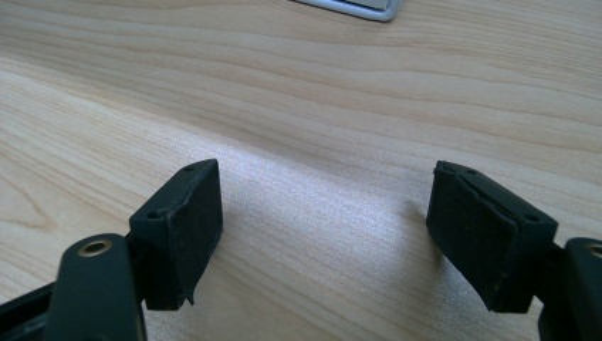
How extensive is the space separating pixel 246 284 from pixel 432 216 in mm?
62

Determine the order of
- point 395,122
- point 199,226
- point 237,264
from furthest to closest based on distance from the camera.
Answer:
point 395,122, point 237,264, point 199,226

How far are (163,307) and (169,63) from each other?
112mm

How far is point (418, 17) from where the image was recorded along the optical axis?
156mm

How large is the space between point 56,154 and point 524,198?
174mm

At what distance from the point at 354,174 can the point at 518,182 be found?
0.06 m

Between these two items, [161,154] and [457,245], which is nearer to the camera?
[457,245]

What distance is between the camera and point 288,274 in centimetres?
9.6

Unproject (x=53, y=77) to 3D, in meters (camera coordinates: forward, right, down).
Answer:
(0.136, -0.110, -0.041)

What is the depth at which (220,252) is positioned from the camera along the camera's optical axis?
100 millimetres

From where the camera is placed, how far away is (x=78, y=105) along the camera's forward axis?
128mm

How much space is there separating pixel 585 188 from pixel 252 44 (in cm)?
14.7

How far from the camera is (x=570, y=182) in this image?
11.3cm

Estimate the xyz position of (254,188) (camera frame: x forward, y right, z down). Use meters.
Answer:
(0.111, -0.016, 0.006)

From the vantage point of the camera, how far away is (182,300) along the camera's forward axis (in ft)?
0.22

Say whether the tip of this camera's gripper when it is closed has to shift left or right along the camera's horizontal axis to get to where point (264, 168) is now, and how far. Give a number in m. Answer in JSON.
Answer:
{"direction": "left", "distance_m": 0.022}

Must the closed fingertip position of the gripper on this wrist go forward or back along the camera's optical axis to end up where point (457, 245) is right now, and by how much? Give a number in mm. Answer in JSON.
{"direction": "back", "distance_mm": 35}

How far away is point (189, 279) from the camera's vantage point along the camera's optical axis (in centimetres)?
6.9

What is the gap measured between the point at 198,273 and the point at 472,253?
6.5cm

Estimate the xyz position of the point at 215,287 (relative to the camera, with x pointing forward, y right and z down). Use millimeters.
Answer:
(94, -26, 36)

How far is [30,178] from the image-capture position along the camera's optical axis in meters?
0.11

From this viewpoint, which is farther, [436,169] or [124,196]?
[124,196]

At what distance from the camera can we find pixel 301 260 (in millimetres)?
99

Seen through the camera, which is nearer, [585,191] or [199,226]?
[199,226]

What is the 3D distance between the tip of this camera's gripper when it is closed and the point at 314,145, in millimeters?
18

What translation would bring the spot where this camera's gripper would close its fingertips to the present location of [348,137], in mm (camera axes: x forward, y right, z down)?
(9, 10, -20)

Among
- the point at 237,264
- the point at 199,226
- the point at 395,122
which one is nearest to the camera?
the point at 199,226
